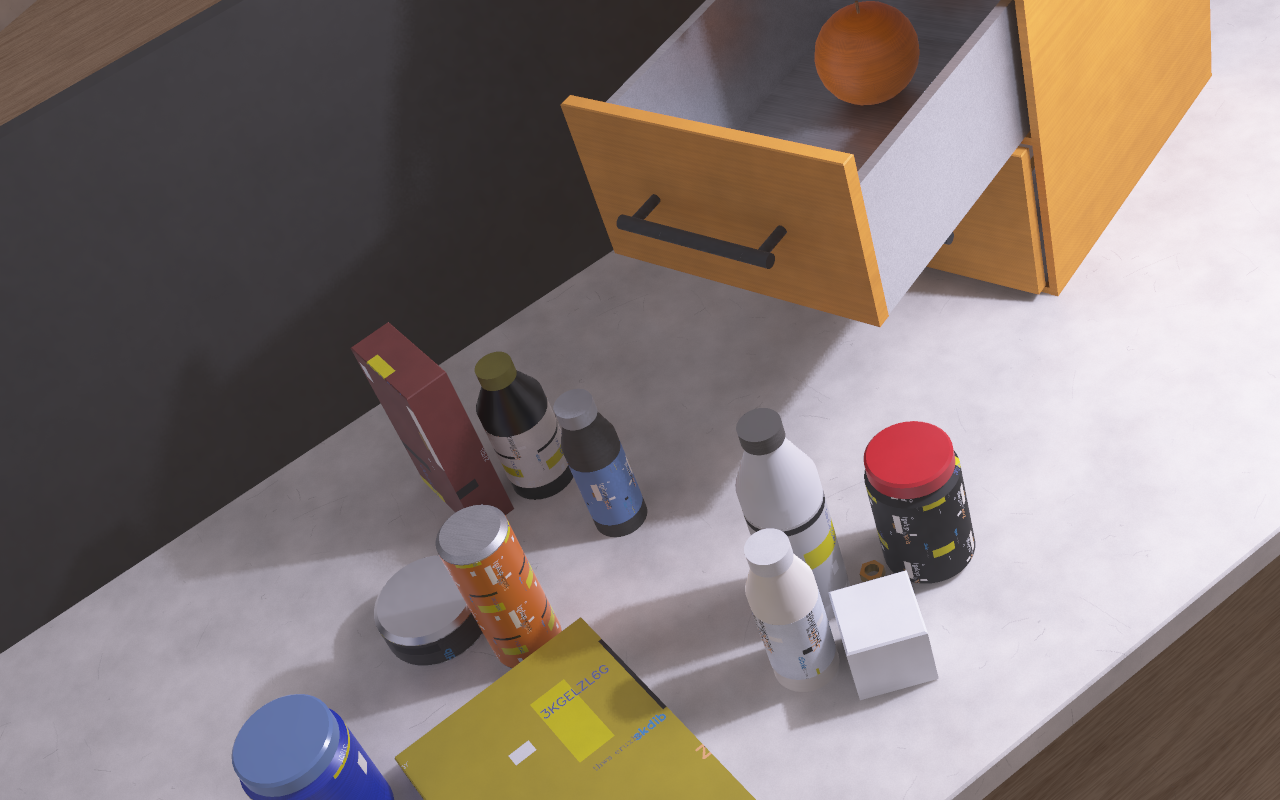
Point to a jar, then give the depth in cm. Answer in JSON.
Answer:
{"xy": [304, 755], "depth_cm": 103.2}

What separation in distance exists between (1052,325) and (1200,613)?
0.29 metres

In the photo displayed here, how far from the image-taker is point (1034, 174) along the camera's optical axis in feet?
4.01

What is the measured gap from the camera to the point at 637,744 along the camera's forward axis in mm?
1069

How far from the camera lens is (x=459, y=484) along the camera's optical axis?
1242mm

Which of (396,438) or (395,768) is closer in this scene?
(395,768)

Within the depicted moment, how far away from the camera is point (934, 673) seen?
1.07m

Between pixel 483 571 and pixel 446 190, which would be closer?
pixel 483 571

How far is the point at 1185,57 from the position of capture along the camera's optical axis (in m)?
1.37

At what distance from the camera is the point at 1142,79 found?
1.31m

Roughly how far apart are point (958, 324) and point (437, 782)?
0.56 m

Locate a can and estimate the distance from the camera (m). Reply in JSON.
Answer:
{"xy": [425, 614], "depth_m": 1.190}

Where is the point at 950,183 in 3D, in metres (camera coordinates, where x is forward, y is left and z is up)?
(1.118, -0.219, 0.153)

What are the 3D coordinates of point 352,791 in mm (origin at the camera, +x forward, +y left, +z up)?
(1059, 192, -261)

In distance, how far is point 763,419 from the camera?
1.03 metres

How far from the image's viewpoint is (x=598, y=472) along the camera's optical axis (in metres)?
1.19

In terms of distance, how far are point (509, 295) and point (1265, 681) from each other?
108.1cm

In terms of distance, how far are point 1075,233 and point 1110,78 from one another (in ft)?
0.41
